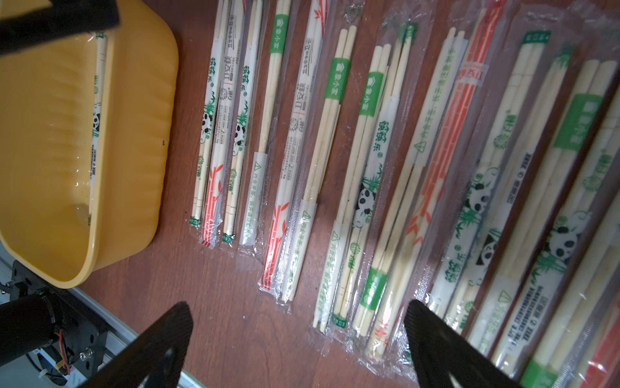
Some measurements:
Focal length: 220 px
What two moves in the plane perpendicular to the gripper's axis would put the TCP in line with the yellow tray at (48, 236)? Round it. left: 10in / down: 2in
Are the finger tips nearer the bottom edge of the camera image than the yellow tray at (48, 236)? yes
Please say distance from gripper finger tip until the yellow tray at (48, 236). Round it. approximately 12in
